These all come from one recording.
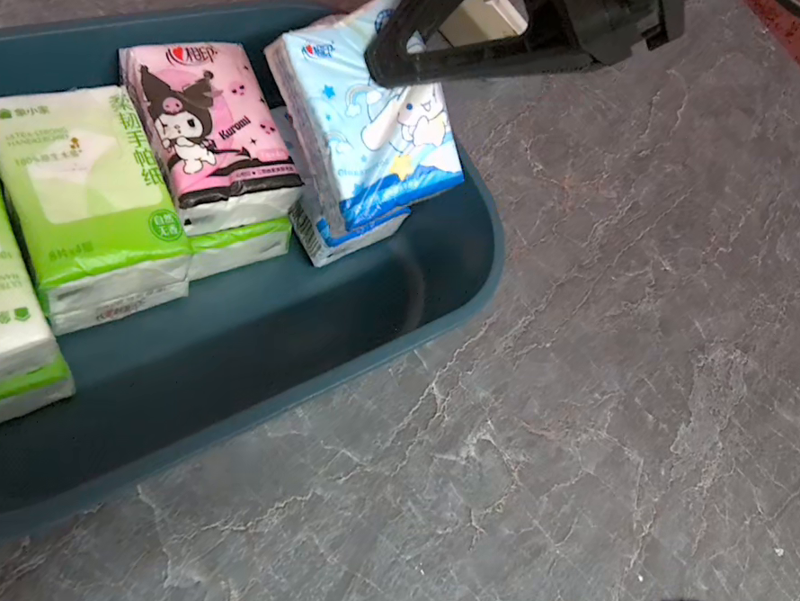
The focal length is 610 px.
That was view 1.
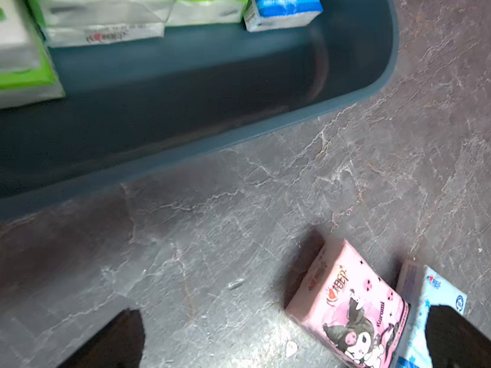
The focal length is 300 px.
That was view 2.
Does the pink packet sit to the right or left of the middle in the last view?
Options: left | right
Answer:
right
